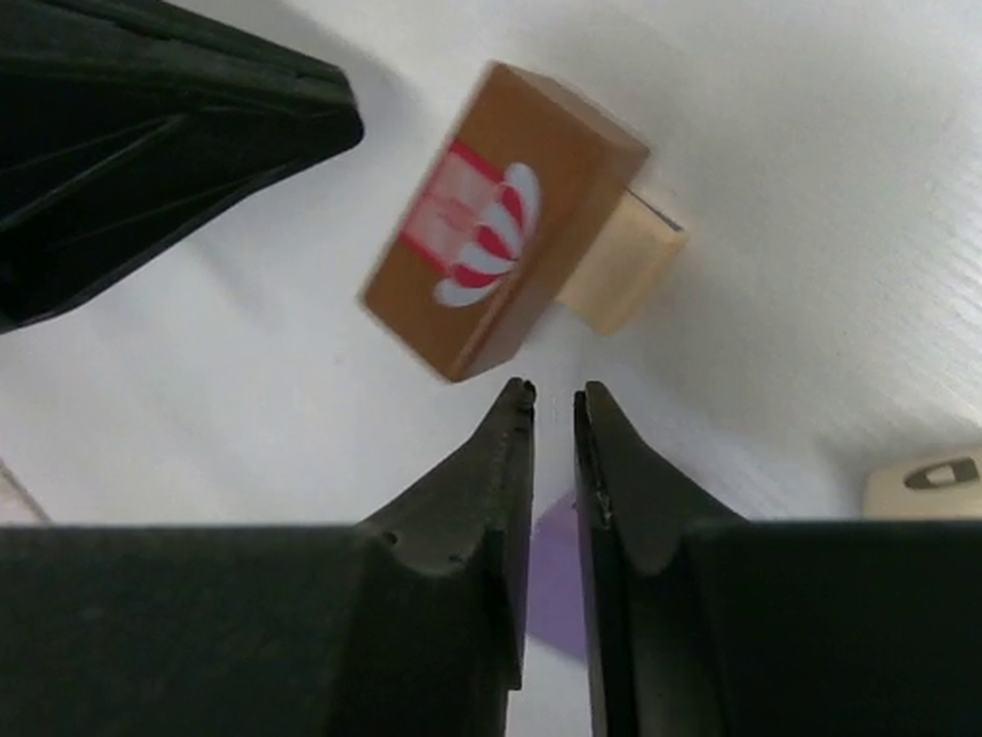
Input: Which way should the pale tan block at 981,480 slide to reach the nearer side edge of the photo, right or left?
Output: right
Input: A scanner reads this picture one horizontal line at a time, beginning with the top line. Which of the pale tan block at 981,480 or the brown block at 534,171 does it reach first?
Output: the brown block
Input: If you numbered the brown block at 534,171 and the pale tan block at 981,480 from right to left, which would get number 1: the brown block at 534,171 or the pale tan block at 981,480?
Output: the pale tan block
